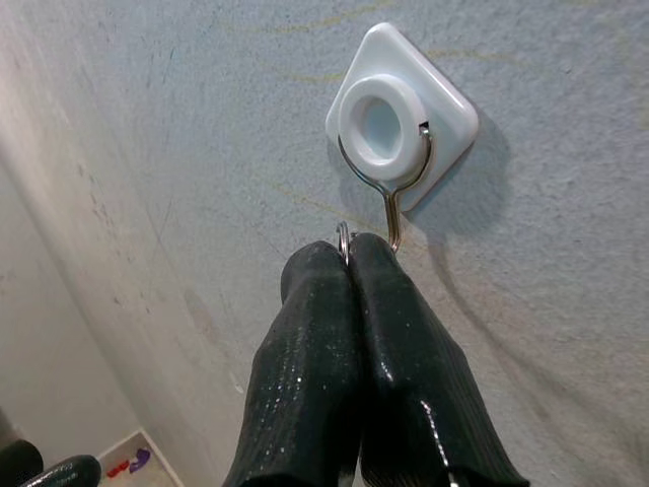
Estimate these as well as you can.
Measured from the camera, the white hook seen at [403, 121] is 0.113 m away.
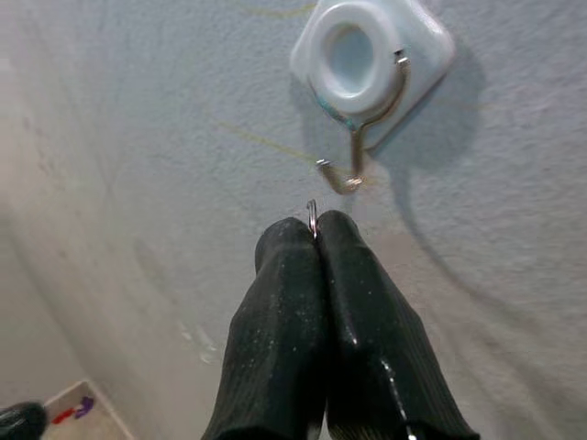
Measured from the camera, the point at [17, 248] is 1.010 m away.
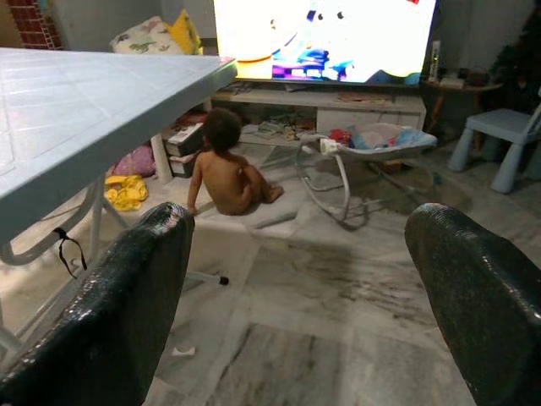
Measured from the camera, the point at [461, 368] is 0.078 m away.
